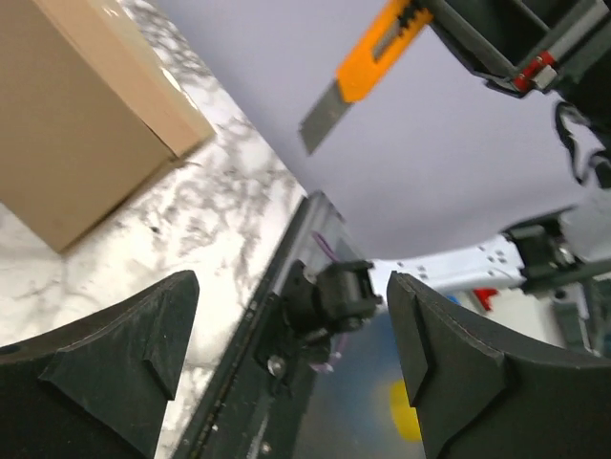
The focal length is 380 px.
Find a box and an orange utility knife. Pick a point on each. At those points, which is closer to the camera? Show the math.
Box: at (96, 119), depth ≈ 25.1 cm
Orange utility knife: at (402, 19), depth ≈ 19.8 cm
Compare the depths: 19.8 < 25.1
Answer: orange utility knife
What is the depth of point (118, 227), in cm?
40.5
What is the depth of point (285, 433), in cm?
47.4
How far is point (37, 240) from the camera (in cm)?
33.8
